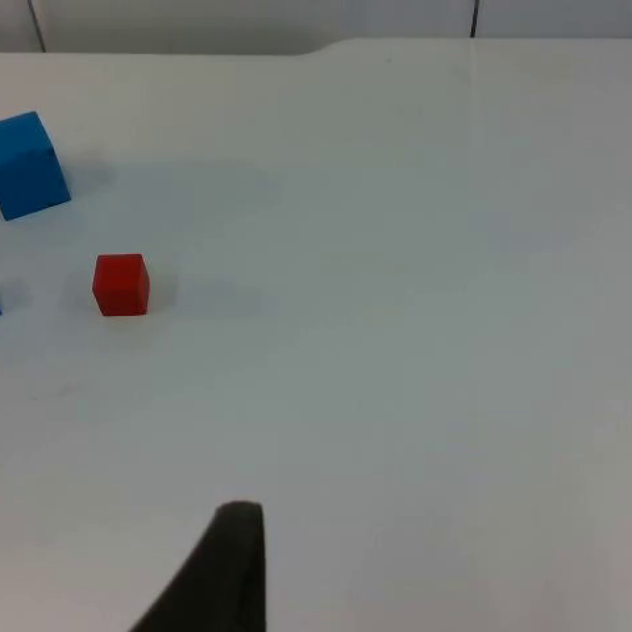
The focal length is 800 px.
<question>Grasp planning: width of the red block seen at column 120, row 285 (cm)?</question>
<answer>3.7 cm</answer>
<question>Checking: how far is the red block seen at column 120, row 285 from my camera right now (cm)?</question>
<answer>50.7 cm</answer>
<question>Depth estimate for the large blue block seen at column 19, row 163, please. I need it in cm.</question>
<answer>56.1 cm</answer>
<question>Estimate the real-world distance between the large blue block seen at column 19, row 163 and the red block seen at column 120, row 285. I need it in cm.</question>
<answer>13.1 cm</answer>
